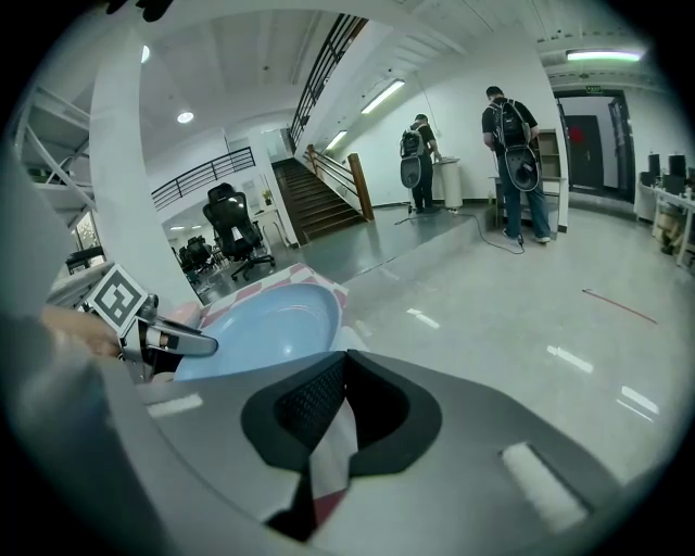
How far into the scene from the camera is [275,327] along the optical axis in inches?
9.75

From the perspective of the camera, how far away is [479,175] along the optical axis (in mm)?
1953

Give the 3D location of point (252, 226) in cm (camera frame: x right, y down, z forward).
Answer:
(-121.5, -55.2, 186.1)

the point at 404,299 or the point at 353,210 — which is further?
the point at 353,210

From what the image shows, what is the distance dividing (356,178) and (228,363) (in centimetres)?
314.1

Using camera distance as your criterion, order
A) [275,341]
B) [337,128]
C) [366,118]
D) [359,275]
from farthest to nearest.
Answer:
[337,128], [366,118], [359,275], [275,341]

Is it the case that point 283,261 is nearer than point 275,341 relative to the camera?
No

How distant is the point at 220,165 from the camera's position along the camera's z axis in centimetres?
437.8

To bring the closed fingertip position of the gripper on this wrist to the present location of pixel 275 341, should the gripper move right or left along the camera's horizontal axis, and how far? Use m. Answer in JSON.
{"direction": "left", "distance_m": 0.106}

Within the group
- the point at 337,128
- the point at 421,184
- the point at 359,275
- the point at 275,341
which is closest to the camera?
the point at 275,341

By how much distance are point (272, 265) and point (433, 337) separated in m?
1.956

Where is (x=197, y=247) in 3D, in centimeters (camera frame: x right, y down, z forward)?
(-469.5, -71.3, 397.6)

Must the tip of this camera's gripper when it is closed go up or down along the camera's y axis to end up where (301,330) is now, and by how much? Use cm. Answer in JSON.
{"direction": "down", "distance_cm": 3.6}

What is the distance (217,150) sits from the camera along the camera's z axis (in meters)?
4.155

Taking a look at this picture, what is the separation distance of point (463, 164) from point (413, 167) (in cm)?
98.7

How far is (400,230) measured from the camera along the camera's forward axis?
1.868 meters

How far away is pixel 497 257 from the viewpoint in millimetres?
1253

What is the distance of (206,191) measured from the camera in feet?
13.960

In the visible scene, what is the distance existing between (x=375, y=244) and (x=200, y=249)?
5416mm

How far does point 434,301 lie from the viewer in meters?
1.102

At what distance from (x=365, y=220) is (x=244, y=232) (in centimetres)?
209.8

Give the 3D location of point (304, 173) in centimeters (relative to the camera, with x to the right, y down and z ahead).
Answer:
(-135.0, -296.8, 450.4)

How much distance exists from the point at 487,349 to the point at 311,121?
5.044 meters

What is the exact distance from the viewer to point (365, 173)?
4.340m

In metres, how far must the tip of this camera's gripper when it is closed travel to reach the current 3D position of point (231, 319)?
0.250

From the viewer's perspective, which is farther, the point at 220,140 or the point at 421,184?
the point at 220,140

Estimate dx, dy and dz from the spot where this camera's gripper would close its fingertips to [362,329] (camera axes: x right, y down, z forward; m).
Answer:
(0.100, 0.358, 0.983)
